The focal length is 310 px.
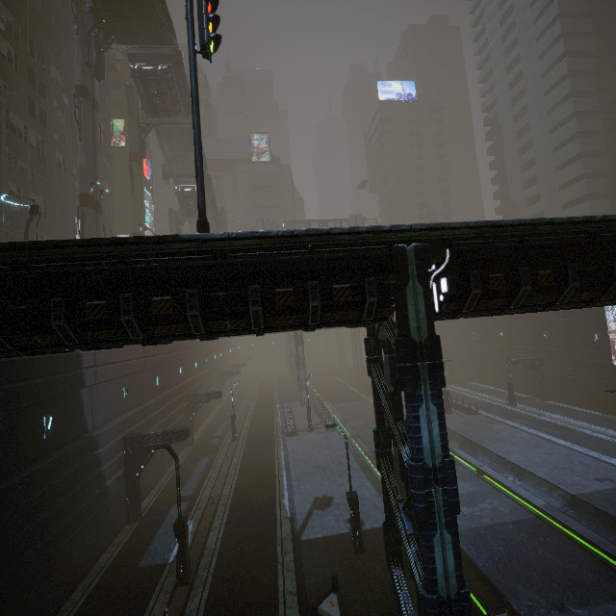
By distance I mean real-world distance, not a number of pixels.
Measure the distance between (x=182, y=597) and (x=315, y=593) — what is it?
17.4 feet

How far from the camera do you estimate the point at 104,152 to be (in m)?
37.9

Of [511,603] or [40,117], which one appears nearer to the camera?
[511,603]

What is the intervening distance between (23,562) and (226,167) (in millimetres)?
74353

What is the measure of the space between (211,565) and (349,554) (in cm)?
624

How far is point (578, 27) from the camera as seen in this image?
146 feet

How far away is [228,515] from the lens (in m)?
17.6

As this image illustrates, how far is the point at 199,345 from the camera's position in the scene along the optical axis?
38250 millimetres

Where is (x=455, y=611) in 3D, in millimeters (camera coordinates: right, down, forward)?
(3457, 7106, 7207)

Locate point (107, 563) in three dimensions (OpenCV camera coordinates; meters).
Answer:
(-9.46, 12.05, 14.52)

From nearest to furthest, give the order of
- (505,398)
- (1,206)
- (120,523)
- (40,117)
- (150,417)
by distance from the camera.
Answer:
(120,523) → (150,417) → (1,206) → (40,117) → (505,398)

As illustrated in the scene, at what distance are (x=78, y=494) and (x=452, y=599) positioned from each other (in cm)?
1507

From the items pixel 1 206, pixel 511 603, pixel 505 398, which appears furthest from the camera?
pixel 505 398

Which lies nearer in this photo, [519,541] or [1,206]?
[519,541]

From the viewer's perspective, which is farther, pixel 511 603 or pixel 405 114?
pixel 405 114

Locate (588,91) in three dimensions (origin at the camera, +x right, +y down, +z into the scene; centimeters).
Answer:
(4020, -3096, 4412)

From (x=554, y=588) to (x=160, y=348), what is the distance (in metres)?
26.4

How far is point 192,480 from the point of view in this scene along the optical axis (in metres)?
22.4

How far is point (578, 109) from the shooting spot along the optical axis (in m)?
43.4

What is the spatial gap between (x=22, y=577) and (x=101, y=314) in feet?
36.8

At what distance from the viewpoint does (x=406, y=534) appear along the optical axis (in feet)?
26.8

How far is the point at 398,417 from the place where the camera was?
8352mm

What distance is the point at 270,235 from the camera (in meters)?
6.09
